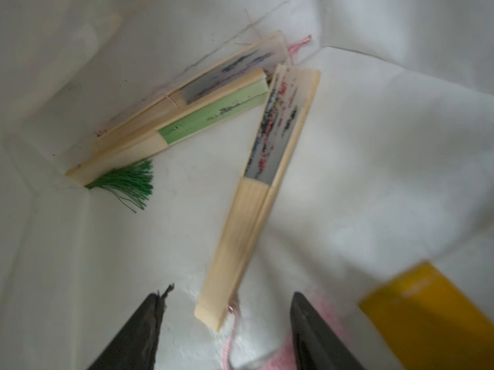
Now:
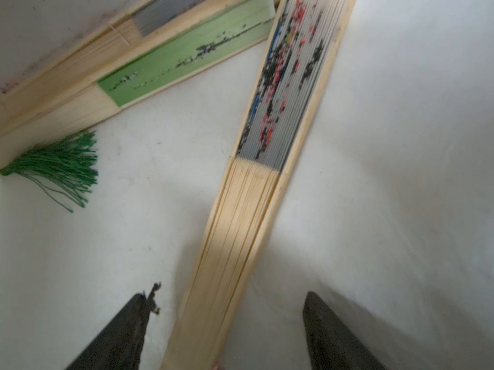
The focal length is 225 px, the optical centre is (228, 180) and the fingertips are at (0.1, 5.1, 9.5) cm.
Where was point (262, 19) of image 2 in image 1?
[260, 92]
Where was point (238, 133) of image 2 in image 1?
[245, 162]
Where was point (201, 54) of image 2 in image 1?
[222, 113]
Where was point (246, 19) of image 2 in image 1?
[250, 93]
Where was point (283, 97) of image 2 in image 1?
[273, 141]
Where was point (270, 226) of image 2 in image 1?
[265, 219]
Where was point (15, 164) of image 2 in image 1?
[98, 181]
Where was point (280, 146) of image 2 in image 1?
[270, 170]
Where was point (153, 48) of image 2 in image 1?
[194, 111]
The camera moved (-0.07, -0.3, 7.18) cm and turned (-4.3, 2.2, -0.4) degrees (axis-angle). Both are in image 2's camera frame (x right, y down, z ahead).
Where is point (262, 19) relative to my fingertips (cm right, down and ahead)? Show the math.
Match in image 1: (260, 92)
Lens distortion: small
With the camera's turn undone = (260, 92) rotated by (4.3, -2.2, 0.4) degrees = (253, 73)
Shift in y = 73 - 19 = 54 px
Pixels from centre = 73 - 180 = -107 px
Depth = (focal length × move down - pixels from centre × move ahead) / shift = (225 × (-0.3) - (-107) × 7.18) / 54 = (-67.5 - (-768.26)) / 54 = 700.76 / 54 = 13.0 cm
Right of the camera ≈ 2.0 cm
Down from the camera ≈ -8.7 cm
Offset = (right, down, depth) - fingertips = (2.0, -8.7, 13.0) - (0.1, 5.1, 9.5) = (1.9, -13.8, 3.5) cm
Between the fingers? no
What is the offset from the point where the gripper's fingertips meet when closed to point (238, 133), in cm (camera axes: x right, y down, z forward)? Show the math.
Match in image 1: (245, 162)
Lens distortion: small, but non-square pixels can throw off triangulation
Estimated depth ≈ 11.9 cm
Right of the camera ≈ 0.6 cm
Down from the camera ≈ -2.3 cm
Offset = (right, down, depth) - fingertips = (0.6, -2.3, 11.9) - (0.1, 5.1, 9.5) = (0.5, -7.4, 2.4) cm
Between the fingers? no
